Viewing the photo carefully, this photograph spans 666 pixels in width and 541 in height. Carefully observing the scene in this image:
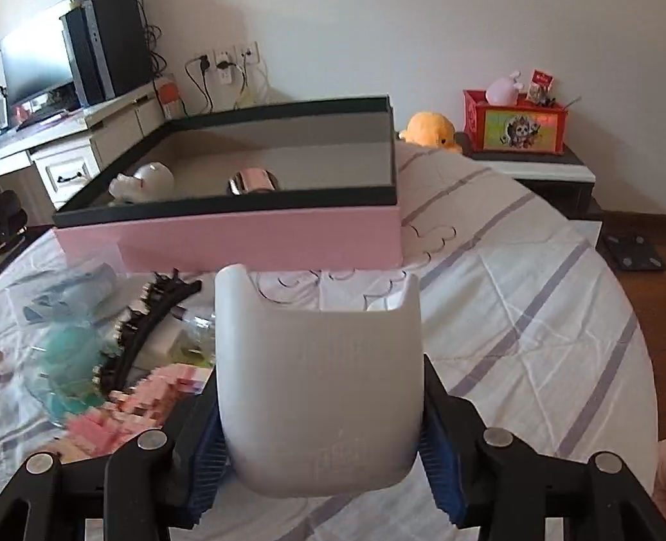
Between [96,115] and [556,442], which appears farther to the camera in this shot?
[96,115]

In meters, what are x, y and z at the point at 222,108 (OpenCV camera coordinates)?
(-0.420, -0.619, 1.384)

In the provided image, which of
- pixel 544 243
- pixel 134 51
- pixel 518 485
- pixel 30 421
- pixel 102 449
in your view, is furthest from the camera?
pixel 134 51

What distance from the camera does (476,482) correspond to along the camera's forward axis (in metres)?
0.068

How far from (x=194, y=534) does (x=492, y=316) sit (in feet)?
0.612

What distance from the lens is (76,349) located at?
0.187 meters

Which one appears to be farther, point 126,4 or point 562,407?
point 126,4

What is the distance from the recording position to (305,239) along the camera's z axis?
0.828 feet

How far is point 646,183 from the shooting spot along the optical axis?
1.310m

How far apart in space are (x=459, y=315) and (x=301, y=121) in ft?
1.025

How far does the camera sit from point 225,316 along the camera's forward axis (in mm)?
86

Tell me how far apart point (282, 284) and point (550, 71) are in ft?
4.645

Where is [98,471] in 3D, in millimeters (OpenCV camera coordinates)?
(-51, 44, 68)

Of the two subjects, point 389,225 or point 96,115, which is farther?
point 96,115

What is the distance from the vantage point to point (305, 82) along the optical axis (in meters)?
1.315

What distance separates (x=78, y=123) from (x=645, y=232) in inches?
87.40

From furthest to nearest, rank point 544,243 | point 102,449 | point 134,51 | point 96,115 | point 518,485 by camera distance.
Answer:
point 134,51 → point 96,115 → point 544,243 → point 102,449 → point 518,485

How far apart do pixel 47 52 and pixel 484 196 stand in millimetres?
1725

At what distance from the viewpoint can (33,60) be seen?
1137 millimetres

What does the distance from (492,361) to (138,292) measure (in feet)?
0.785

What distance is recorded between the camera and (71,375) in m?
0.178

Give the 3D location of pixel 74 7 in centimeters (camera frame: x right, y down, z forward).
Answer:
(-83.3, -85.7, 86.9)

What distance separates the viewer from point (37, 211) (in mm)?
1877
